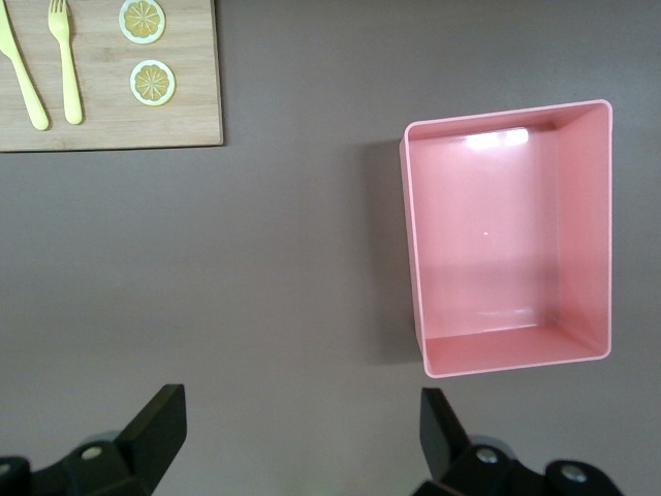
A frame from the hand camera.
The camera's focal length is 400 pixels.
How far away from the viewer does the surface at <415, 256> sit, in centimetres? Number only.
49.6
Range to the surface at <135, 343>, in centimetres? Number only.
61.1
The surface at <52, 268> is how far from the camera, in centimetres? Number only.
59.2
What is the depth value of the surface at <170, 72>, in centimetres? Number only.
53.5
Tell me how far into the scene the surface at <606, 54> sits, measured from the camera. Give it in centimetres. Number only.
53.6
How far is the surface at <498, 196> from me, looking through this camera, in centimetres? Number only.
57.0
distance from the surface at <52, 268> to the surface at <498, 196>, in centimetres? Number only.
66.5
